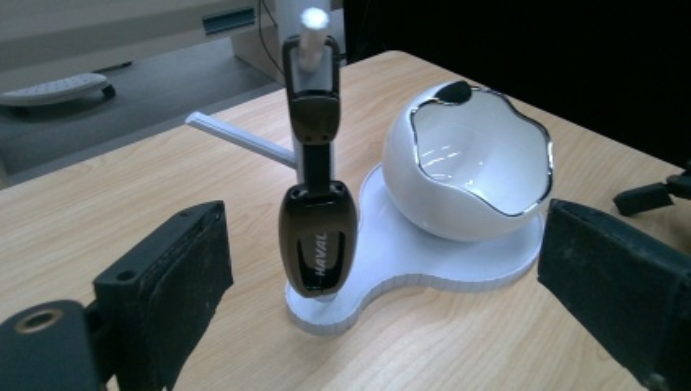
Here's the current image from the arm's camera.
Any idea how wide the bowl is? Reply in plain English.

Just about 12.1 cm.

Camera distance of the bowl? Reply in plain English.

Roughly 33.2 cm from the viewpoint.

